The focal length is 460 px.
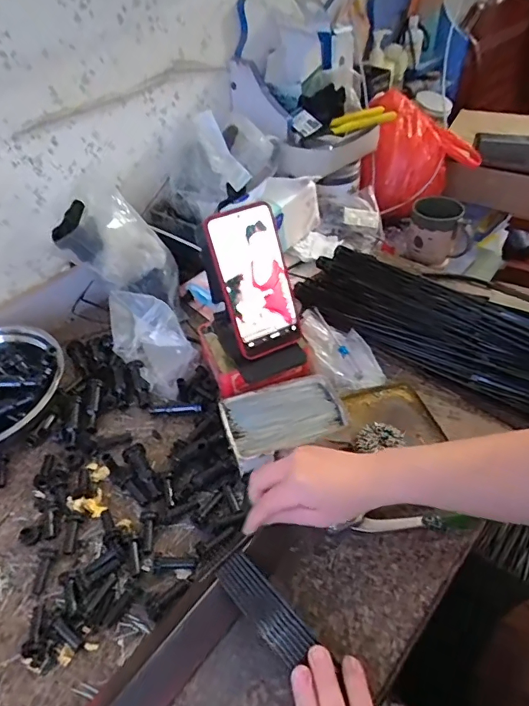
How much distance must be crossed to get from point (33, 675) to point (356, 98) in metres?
1.003

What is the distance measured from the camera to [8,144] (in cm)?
58.9

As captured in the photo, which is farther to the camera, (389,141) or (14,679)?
(389,141)

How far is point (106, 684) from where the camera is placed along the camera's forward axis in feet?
1.181

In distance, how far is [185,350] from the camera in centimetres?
60.5

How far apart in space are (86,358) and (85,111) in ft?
1.160

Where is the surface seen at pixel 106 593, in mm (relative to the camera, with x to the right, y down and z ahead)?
(-140, 213, 404)

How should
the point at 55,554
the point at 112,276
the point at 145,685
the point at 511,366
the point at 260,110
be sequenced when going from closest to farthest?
the point at 145,685, the point at 55,554, the point at 511,366, the point at 112,276, the point at 260,110

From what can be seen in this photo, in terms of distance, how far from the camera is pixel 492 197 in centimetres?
97.2

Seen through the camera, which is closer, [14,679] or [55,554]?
[14,679]

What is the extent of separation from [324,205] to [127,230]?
359mm

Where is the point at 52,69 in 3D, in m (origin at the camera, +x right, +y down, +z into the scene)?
(-0.274, -0.367, 0.590)

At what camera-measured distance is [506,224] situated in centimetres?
111.8

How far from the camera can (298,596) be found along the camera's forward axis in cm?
39.6

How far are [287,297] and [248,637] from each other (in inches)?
13.27

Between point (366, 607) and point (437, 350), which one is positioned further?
point (437, 350)

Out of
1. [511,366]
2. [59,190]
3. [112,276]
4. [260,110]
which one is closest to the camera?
[511,366]

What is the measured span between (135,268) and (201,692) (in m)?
0.489

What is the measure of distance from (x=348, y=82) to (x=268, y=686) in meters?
0.972

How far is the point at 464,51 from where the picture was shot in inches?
43.83

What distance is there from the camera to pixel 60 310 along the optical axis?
0.734m

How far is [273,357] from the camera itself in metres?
0.539

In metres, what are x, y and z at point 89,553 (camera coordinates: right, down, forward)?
(-0.166, 0.191, 0.433)
